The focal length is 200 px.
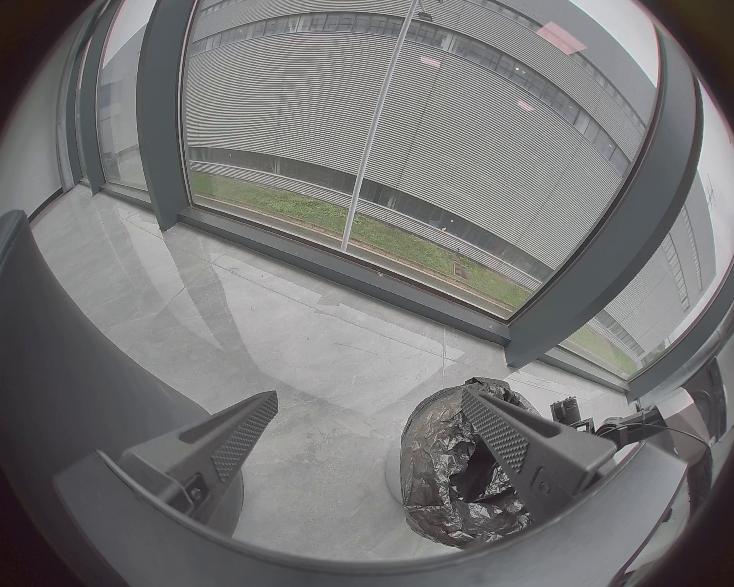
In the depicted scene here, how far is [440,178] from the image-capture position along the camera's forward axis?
0.41 metres

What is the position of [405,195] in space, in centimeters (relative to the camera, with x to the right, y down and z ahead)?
(9.5, -25.1, 46.2)

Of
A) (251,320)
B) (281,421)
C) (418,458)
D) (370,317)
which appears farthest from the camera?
(370,317)

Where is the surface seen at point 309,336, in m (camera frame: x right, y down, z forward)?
(-0.144, 0.104, 0.480)

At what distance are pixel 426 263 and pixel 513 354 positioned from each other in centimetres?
42.9

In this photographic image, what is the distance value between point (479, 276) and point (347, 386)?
1.605ft

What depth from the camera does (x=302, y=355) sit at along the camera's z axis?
0.44 meters

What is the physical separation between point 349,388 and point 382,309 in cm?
26.3

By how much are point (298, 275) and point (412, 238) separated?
364 mm

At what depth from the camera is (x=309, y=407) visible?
366 mm

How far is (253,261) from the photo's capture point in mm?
592

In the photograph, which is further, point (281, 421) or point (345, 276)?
point (345, 276)

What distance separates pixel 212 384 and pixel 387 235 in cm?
57.6

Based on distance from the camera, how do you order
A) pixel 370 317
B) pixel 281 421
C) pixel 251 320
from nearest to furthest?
pixel 281 421, pixel 251 320, pixel 370 317

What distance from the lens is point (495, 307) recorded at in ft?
2.02

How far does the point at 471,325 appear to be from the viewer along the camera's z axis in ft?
1.98

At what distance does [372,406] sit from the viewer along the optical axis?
402 millimetres

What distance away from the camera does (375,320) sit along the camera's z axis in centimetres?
56.8

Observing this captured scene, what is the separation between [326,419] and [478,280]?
56.4 centimetres

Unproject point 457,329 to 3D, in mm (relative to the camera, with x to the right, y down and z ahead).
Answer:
(302, 118, 628)

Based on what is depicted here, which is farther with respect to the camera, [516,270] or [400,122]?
[516,270]

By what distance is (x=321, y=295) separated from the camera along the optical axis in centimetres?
57.6

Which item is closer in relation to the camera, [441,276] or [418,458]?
[418,458]
